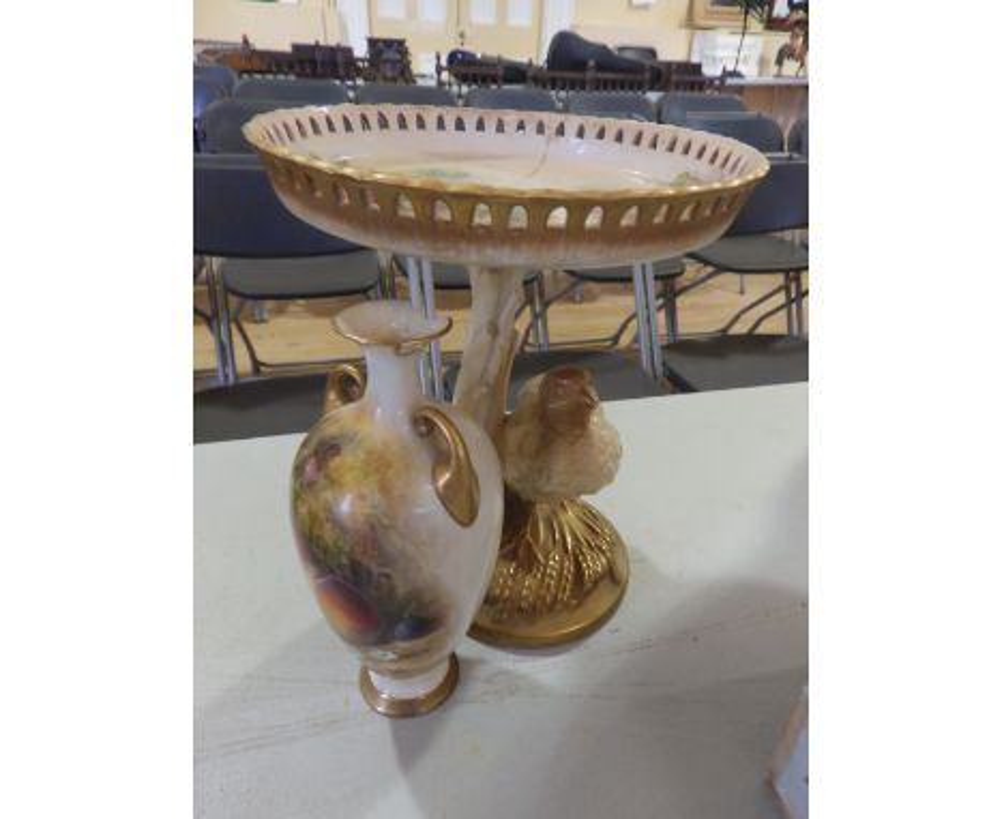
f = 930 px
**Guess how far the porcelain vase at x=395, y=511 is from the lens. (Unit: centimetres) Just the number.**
38.2

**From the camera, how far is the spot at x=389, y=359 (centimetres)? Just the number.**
38.6

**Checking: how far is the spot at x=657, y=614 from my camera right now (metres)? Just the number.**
0.521

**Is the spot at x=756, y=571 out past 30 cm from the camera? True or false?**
true

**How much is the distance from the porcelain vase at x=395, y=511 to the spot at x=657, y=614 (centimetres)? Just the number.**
20.4

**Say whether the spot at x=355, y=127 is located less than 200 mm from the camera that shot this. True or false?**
false

